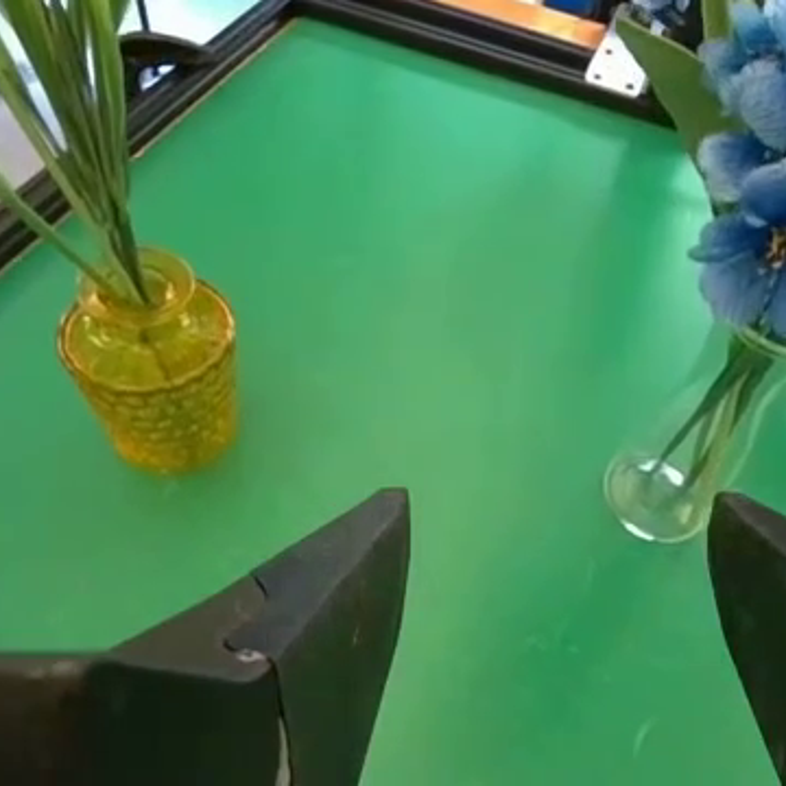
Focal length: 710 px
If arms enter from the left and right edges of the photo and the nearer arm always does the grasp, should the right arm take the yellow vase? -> No
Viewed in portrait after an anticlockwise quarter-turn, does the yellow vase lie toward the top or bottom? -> Bottom
